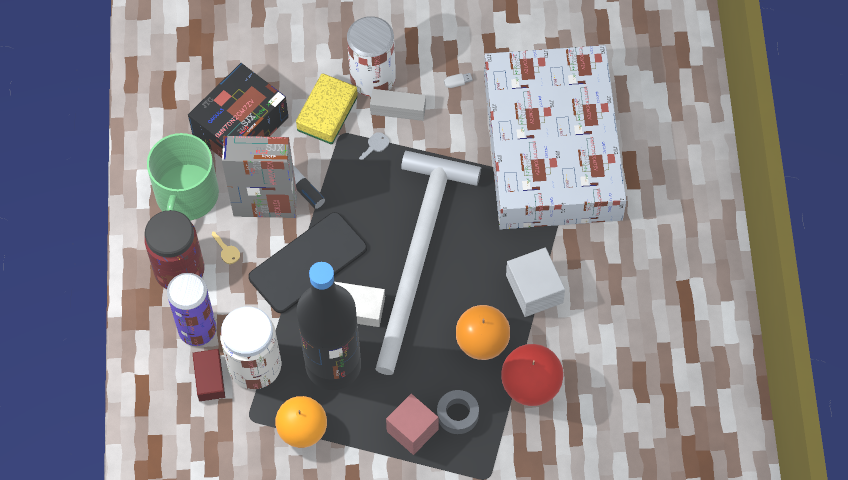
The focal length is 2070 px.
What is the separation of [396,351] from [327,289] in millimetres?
271

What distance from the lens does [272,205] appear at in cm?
288.3

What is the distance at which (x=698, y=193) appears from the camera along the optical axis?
2.928 metres

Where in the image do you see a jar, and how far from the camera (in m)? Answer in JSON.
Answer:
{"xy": [172, 246], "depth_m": 2.762}

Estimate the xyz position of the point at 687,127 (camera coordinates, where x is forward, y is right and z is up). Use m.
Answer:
(2.974, 0.378, 0.161)

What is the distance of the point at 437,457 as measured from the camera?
108.77 inches

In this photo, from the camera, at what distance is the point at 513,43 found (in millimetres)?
3036

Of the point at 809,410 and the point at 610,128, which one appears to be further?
the point at 610,128

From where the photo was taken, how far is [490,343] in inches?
109.05

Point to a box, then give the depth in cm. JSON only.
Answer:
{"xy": [238, 109], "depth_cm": 292.1}

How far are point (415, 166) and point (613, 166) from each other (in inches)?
11.01

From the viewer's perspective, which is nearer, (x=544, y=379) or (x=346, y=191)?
(x=544, y=379)

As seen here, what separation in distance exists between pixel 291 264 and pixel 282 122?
0.228 meters

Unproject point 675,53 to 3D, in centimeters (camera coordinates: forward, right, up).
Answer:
(302.6, 36.7, 27.2)

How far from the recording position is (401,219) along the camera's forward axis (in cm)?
291.4

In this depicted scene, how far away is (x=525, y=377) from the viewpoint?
273.3 centimetres

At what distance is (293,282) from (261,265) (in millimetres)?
52

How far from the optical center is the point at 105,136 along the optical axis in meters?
4.020
